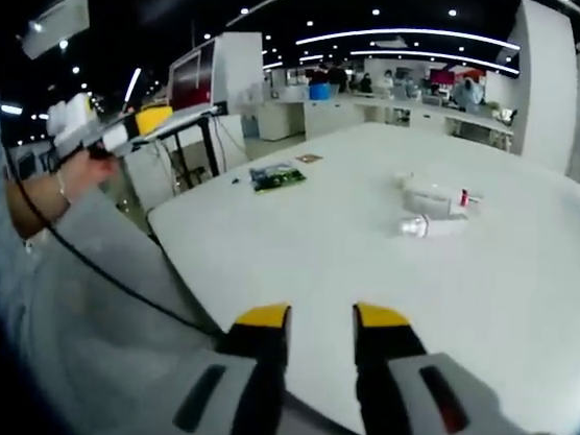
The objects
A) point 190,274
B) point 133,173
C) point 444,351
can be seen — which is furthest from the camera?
point 133,173

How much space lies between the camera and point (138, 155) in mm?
1407

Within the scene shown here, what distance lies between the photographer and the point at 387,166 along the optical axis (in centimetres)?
51.9

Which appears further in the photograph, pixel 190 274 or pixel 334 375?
pixel 190 274

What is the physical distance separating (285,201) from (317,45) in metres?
6.055

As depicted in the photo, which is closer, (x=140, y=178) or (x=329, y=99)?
(x=140, y=178)

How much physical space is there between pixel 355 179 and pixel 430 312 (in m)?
0.344

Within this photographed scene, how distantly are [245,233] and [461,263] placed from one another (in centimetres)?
33.1

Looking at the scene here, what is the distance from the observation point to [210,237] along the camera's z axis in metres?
0.352

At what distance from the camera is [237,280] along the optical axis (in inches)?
10.57

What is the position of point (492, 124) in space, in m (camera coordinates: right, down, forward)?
(2.334, -1.083, 1.528)

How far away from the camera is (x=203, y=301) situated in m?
0.242

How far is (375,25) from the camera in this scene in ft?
10.167

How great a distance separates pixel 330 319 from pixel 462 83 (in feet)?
14.803

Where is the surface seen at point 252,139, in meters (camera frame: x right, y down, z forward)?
(-0.751, -1.513, 4.034)

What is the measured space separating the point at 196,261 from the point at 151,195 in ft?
5.598

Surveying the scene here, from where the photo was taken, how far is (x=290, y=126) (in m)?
3.689

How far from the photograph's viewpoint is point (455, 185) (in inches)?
15.76

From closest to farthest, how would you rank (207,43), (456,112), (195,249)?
1. (195,249)
2. (207,43)
3. (456,112)

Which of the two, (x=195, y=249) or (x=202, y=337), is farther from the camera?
(x=195, y=249)

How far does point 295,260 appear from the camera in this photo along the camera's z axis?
28.8cm

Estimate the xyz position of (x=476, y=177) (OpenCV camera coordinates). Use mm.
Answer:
(498, -104, 422)

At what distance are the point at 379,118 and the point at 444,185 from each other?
310.4 cm
